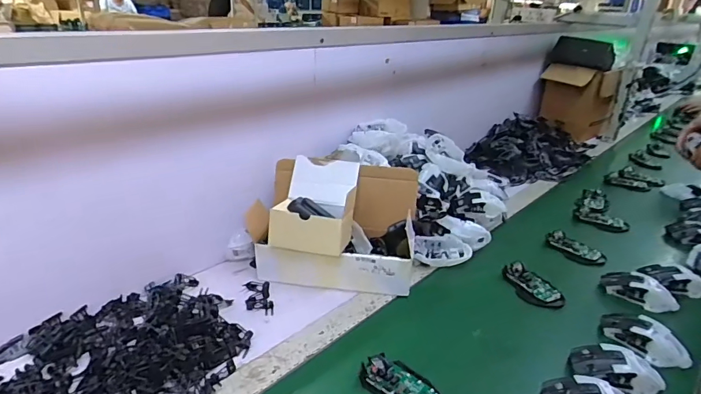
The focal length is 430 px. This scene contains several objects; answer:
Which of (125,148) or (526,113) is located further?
(526,113)

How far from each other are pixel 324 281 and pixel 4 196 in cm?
46.6

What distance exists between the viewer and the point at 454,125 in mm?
1569

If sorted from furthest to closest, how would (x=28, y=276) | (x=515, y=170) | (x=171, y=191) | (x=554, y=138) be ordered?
(x=554, y=138) → (x=515, y=170) → (x=171, y=191) → (x=28, y=276)

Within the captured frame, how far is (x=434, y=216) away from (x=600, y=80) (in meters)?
1.361

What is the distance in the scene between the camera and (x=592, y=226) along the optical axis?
102.2 centimetres

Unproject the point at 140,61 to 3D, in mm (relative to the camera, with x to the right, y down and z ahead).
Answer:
(-307, -197, 634)

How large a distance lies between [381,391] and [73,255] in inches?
18.86

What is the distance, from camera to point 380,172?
0.782 m

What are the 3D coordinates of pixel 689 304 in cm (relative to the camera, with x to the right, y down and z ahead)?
(58.1, 18.5, 74.6)

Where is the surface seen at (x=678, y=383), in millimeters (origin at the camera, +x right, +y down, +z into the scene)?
(440, 250, 582)

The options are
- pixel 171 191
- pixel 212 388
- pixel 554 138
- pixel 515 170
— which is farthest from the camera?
pixel 554 138

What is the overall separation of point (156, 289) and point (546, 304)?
63.7 cm

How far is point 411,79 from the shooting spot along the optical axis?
1506mm

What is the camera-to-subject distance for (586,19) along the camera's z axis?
2165 millimetres

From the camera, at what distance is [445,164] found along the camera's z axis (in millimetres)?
993

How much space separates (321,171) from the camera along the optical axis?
78.0 cm

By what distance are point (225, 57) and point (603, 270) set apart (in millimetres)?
786

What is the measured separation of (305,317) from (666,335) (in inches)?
21.04

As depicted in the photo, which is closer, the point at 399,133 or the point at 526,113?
the point at 399,133

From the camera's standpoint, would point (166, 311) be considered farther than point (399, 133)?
No

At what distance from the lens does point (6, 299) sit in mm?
583

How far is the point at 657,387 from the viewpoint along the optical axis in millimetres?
565
